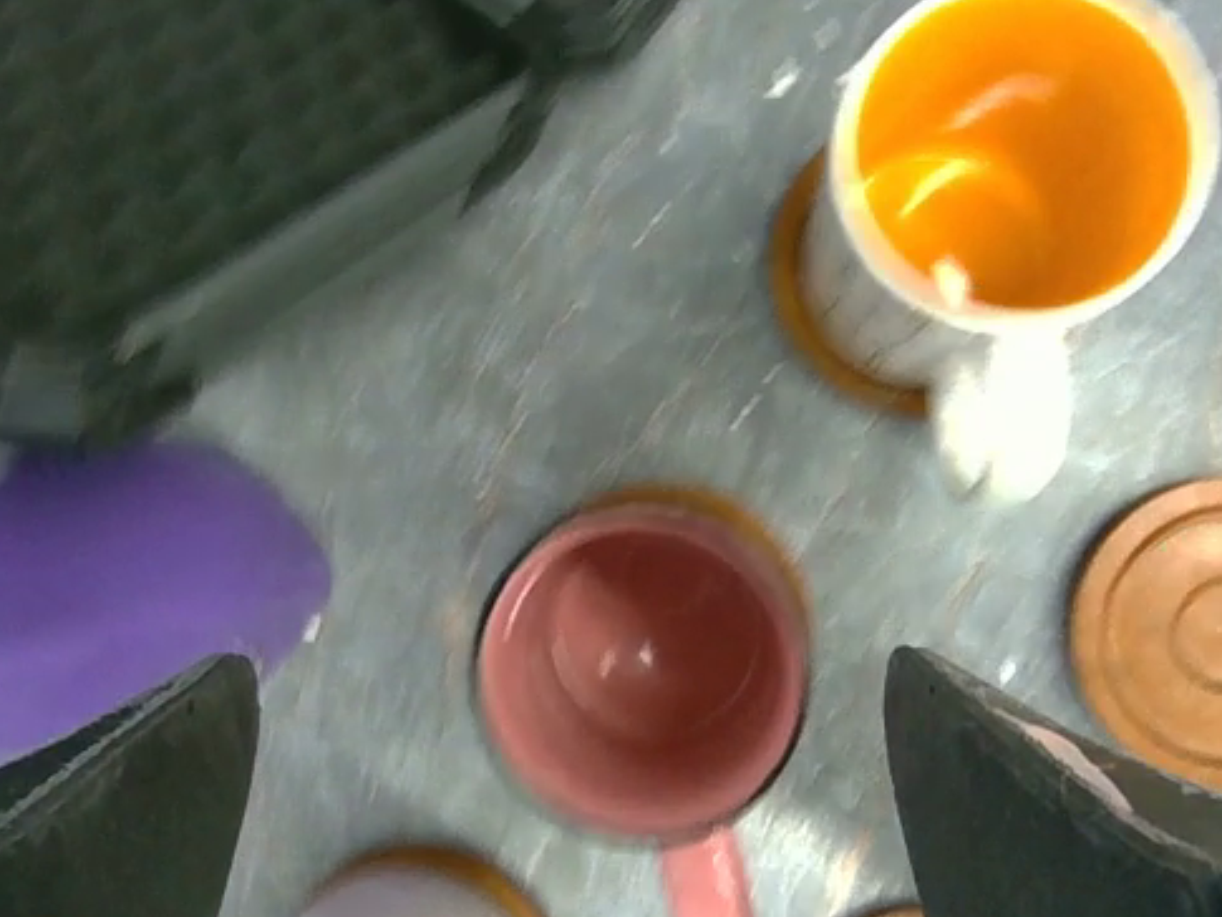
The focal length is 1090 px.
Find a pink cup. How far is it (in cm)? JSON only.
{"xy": [646, 620], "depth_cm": 39.1}
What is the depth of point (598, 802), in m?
0.285
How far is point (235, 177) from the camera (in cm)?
29.4
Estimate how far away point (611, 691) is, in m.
0.393
